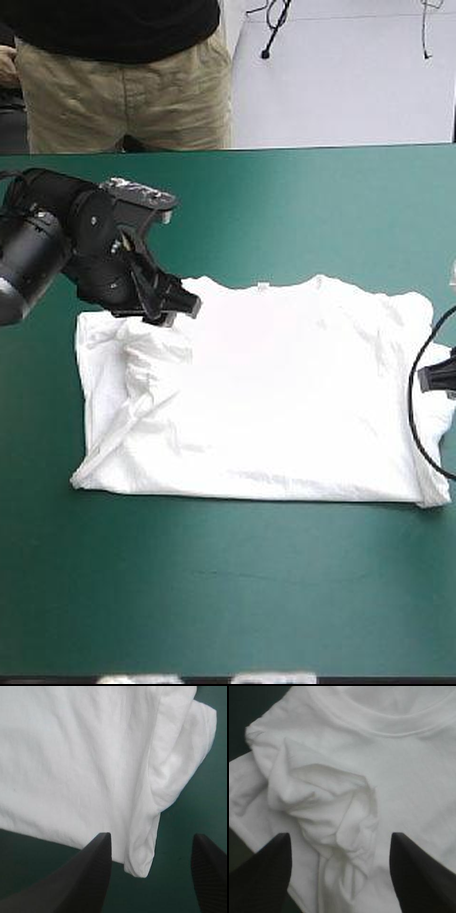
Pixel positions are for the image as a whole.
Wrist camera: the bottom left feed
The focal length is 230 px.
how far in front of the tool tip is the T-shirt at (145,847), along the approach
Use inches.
4.6
